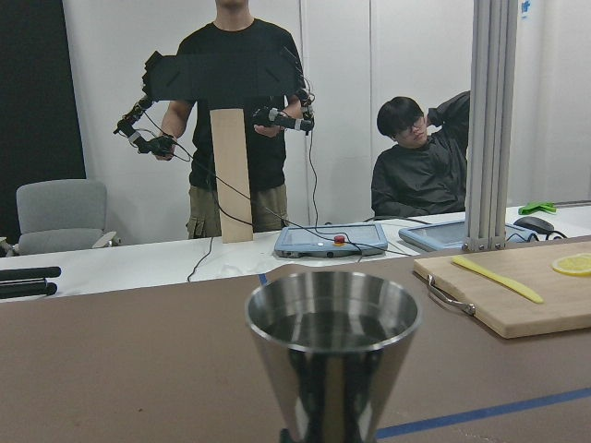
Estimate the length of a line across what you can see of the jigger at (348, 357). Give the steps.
True span ≈ 6.8 cm
Opposite edges: (260, 357), (404, 357)
Span in the image = 404 - 260 = 144 px
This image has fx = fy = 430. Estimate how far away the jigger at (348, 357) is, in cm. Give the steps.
Distance = focal length · true span / span in the image = 430 · 6.8 / 144 = 20.3 cm
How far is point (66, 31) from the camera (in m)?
2.202
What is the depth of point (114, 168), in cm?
243.2
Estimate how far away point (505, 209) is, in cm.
74.5
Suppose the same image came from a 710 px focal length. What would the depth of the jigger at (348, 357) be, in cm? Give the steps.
Distance = focal length · true span / span in the image = 710 · 6.8 / 144 = 33.5 cm
